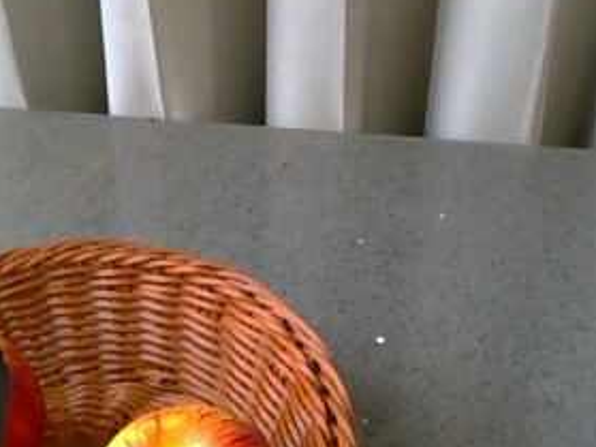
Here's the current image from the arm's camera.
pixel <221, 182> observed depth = 61cm
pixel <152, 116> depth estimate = 68cm
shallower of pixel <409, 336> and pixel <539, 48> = Pixel <409, 336>
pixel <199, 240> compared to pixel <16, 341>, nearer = Pixel <16, 341>
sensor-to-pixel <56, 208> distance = 57cm
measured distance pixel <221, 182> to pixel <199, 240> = 7cm
